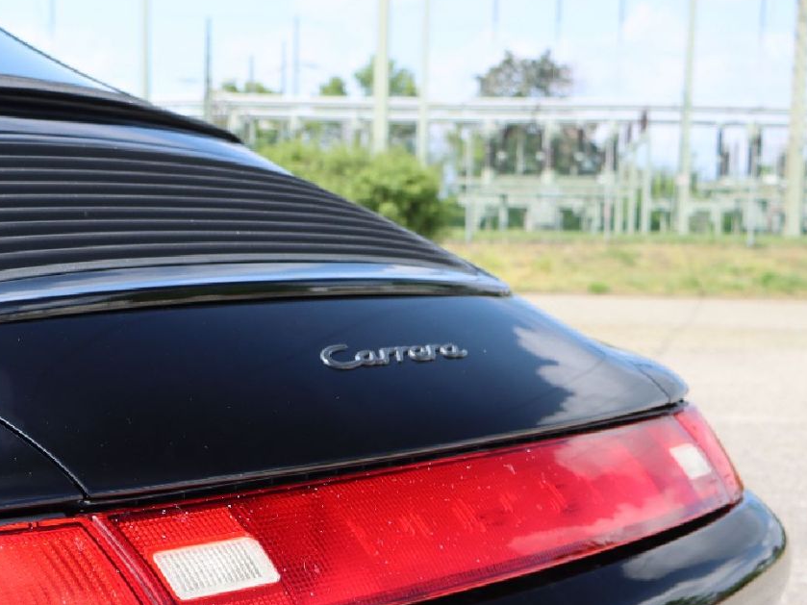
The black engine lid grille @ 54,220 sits 6 feet from the camera.
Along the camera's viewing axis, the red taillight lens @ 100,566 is 5 feet out.
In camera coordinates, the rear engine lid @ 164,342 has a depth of 6 feet.
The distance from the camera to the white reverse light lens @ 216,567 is 5 feet.
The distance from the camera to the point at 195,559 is 5 feet.
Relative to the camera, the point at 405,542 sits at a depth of 6 feet.
